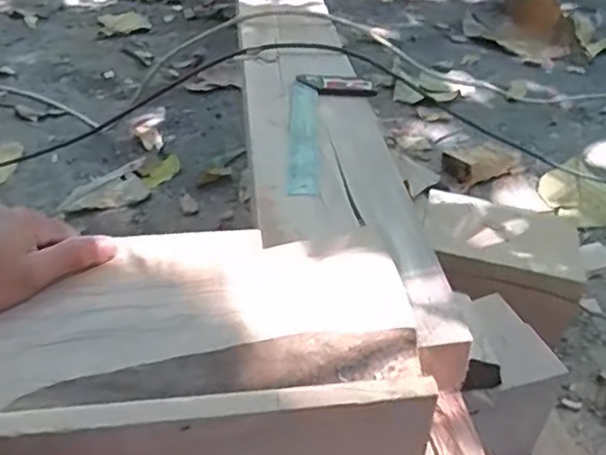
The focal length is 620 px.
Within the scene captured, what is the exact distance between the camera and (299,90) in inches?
35.39

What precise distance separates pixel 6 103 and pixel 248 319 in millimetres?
1358

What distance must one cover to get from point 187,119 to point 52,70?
0.452 meters

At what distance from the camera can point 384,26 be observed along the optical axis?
210.6cm

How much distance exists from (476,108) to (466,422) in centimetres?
130.5

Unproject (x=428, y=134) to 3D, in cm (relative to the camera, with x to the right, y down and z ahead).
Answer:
(31.6, -23.3, 154.5)

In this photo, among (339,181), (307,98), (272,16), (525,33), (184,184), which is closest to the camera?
(339,181)

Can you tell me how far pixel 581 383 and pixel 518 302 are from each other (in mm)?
187

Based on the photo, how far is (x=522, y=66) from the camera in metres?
1.910

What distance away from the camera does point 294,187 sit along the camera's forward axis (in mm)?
702

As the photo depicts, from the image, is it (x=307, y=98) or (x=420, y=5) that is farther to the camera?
(x=420, y=5)

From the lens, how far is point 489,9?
2.229 meters

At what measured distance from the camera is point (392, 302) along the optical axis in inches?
16.83

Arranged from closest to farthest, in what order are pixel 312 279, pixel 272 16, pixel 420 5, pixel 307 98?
pixel 312 279, pixel 307 98, pixel 272 16, pixel 420 5

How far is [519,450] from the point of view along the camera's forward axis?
0.775 m

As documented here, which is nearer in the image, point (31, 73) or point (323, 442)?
point (323, 442)

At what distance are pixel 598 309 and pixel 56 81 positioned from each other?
1413 millimetres

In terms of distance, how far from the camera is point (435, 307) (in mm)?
553

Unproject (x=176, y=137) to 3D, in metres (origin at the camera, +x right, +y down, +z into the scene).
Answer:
(-0.300, -0.213, 1.458)

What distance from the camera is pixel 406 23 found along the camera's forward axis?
2175mm

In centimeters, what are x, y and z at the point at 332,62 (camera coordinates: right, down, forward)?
(4.9, -26.9, 100.2)

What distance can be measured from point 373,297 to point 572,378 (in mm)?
640

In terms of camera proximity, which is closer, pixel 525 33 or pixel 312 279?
pixel 312 279
